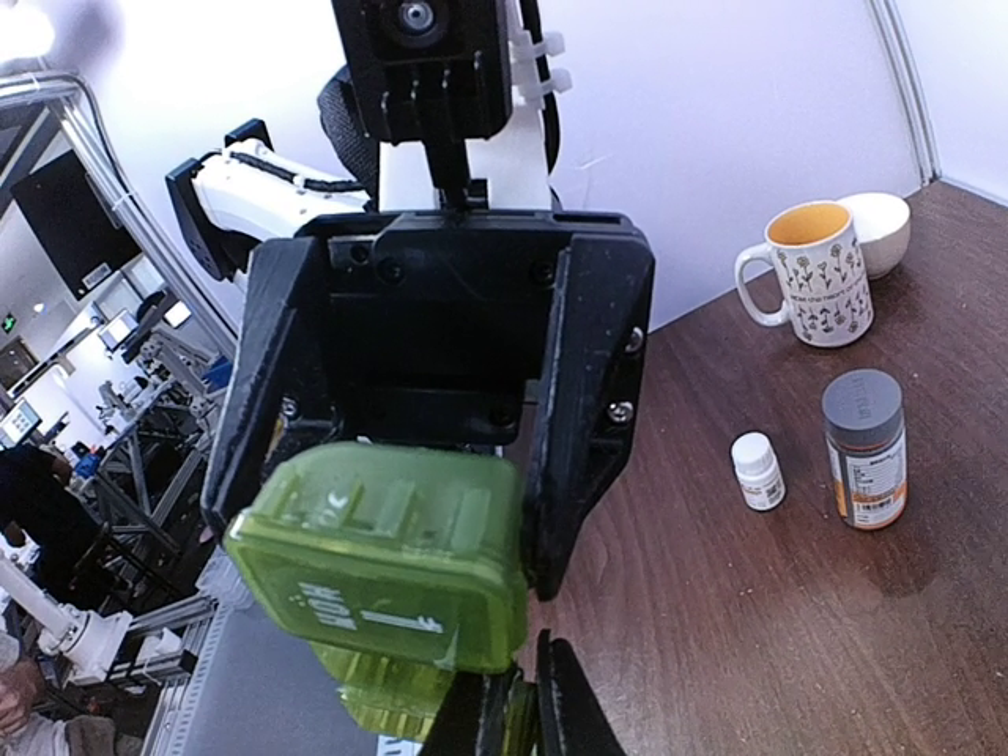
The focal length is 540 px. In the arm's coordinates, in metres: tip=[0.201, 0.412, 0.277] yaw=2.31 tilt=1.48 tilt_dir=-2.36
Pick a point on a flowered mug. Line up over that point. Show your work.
Flowered mug: pixel (813, 252)
Spot straight below the gripper: (520, 660)
Gap right in the image ≈ 0.219 m
Gap up in the image ≈ 0.344 m
Image right, in the arm's axes = (cos(yaw), sin(yaw)) = (cos(2.31), sin(2.31)) = (-0.674, 0.739)
Image up, in the arm's axes = (-sin(yaw), cos(yaw)) = (-0.739, -0.674)
Move = gap right × image right + gap up × image up = 0.219 × (-0.674, 0.739) + 0.344 × (-0.739, -0.674) = (-0.402, -0.070) m
Goal = tip + move = (0.201, 0.412) + (-0.402, -0.070) = (-0.201, 0.342) m
Distance to move = √((-0.402)² + (-0.070)²) = 0.408 m
Already lined up (within 0.02 m)? 0.408 ≥ 0.02, so no
